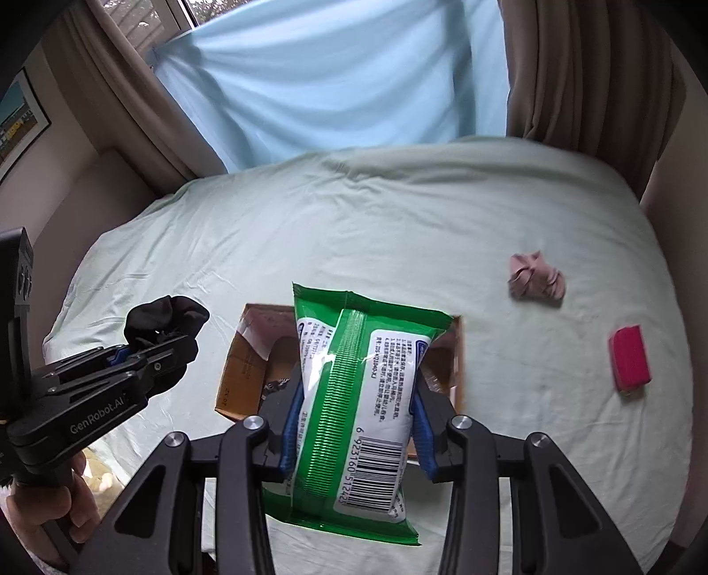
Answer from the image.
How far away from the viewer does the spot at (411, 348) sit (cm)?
around 11.0 cm

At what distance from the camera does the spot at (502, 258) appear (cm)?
around 42.7 cm

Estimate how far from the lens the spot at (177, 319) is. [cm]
around 16.2 cm

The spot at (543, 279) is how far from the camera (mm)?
around 351 mm

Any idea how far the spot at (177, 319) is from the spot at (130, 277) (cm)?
around 81.7 cm

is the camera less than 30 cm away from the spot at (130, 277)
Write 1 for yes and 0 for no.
0

